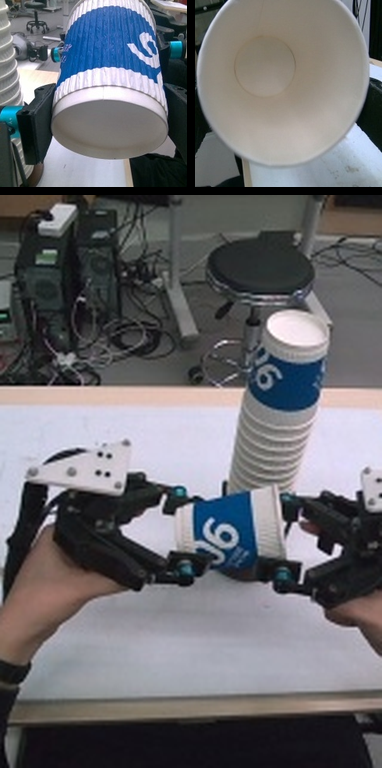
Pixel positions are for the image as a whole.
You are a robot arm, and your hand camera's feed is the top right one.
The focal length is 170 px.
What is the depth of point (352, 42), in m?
0.084
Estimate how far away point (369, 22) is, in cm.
138.9
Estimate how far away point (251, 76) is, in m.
0.145
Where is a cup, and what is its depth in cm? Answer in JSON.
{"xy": [280, 78], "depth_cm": 14.6}
